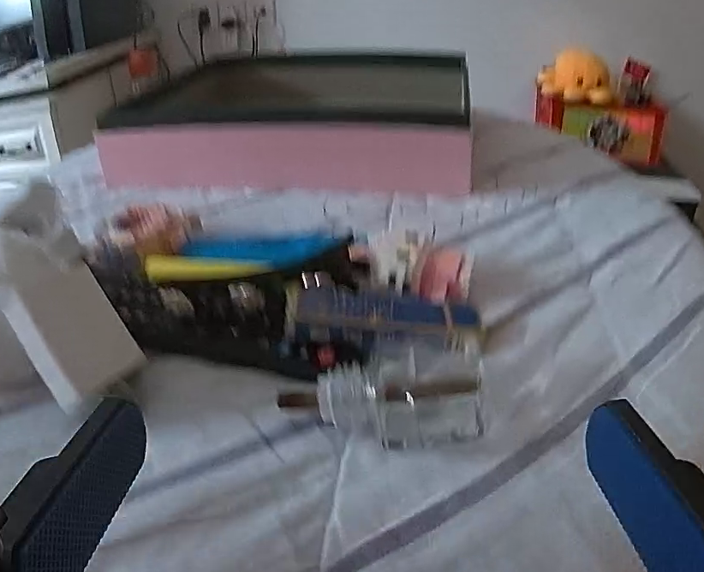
Ranking pixel (400,419) and pixel (358,306) by depth, the farther comes out as pixel (358,306).
Ranking pixel (245,285) and pixel (553,494) by depth, the farther comes out as pixel (245,285).
Ranking pixel (187,259) and pixel (89,389) by depth, the farther comes out as pixel (187,259).
A string stretched from pixel (187,259) to pixel (245,285) would measure 58 mm.
Along the camera's viewing axis, pixel (181,411) is 187 mm out.
